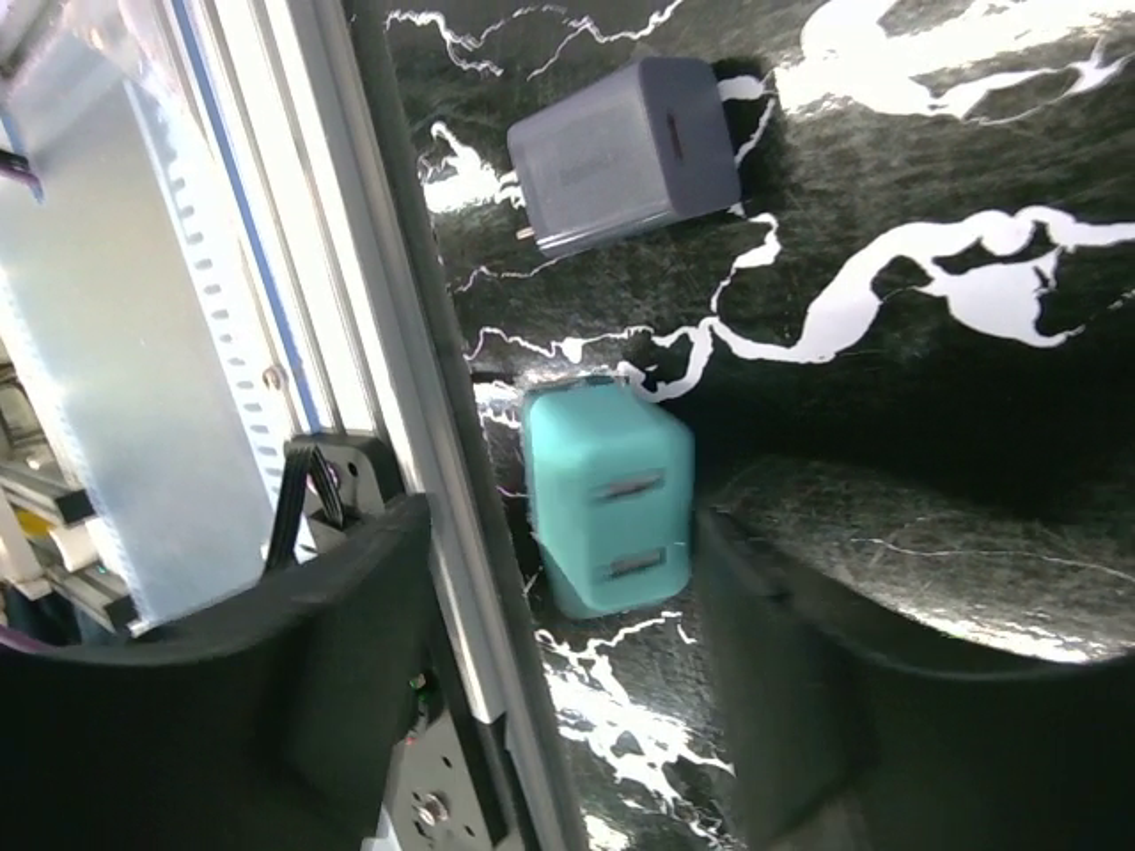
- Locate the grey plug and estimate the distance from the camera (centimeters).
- 621,155, 12.2 cm
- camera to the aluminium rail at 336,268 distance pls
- 23.9 cm.
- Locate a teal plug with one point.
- 609,502
